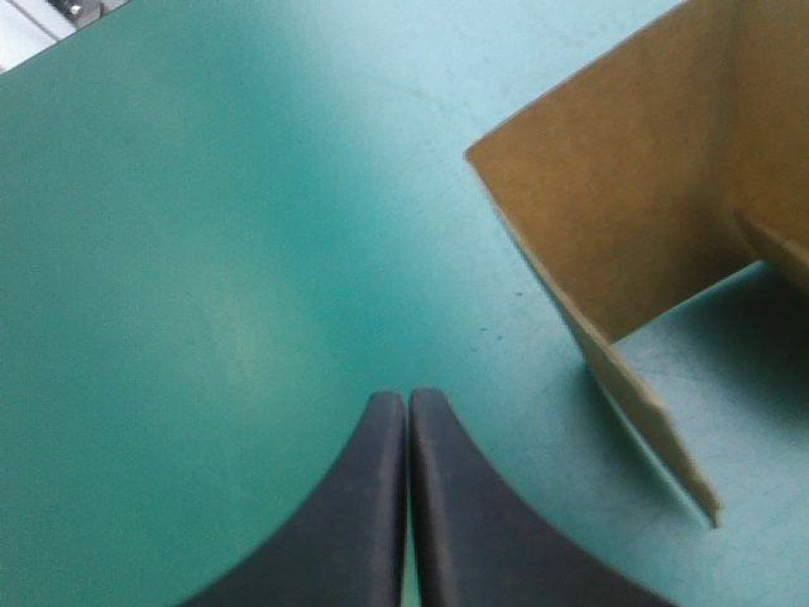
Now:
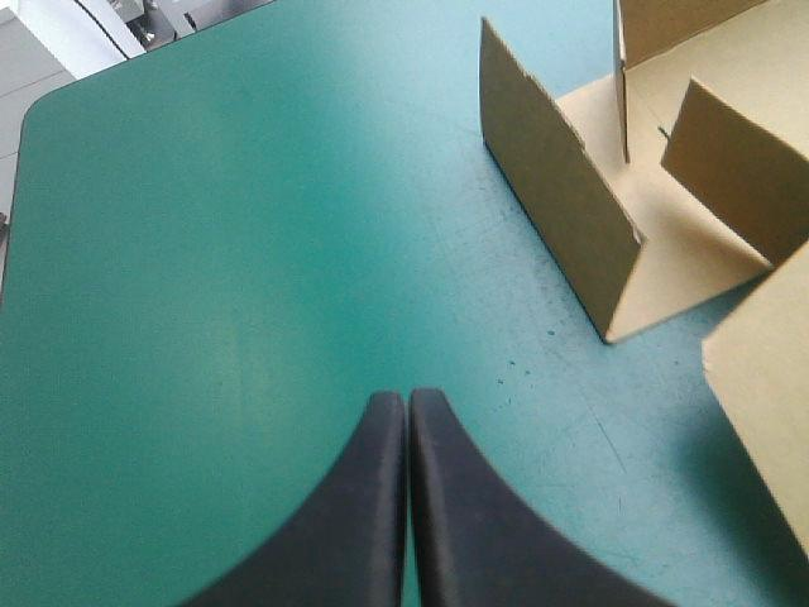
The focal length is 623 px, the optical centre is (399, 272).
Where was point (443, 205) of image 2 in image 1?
[395, 172]
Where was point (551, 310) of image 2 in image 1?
[517, 270]
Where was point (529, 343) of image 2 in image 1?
[498, 307]
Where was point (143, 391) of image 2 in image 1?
[116, 404]
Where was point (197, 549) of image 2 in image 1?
[194, 556]
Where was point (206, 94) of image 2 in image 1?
[133, 79]
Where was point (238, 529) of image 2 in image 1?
[232, 531]
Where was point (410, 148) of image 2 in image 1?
[354, 115]
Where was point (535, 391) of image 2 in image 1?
[509, 355]
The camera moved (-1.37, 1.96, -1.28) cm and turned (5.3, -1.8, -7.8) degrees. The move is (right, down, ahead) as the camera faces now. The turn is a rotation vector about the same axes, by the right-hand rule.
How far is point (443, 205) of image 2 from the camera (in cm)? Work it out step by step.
Match in image 1: (395, 172)
Lens distortion: small
Corrected for the turn = (395, 172) rotated by (-5.3, 1.8, 7.8) degrees = (424, 232)
Disparity in y = 232 - 205 = 27 px
Pixels from centre = 232 - 272 = -40 px
Depth = (focal length * move down - pixels from centre * move ahead) / disparity = (623 * 1.96 - (-40) * (-1.28)) / 27 = (1221.08 - 51.2) / 27 = 1169.88 / 27 = 43.3 cm
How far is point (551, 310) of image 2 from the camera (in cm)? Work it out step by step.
Match in image 1: (517, 270)
Lens distortion: small
Corrected for the turn = (517, 270) rotated by (-5.3, 1.8, 7.8) degrees = (533, 345)
Disparity in y = 345 - 310 = 35 px
Pixels from centre = 345 - 272 = 73 px
Depth = (focal length * move down - pixels from centre * move ahead) / disparity = (623 * 1.96 - 73 * (-1.28)) / 35 = (1221.08 - (-93.44)) / 35 = 1314.52 / 35 = 37.6 cm
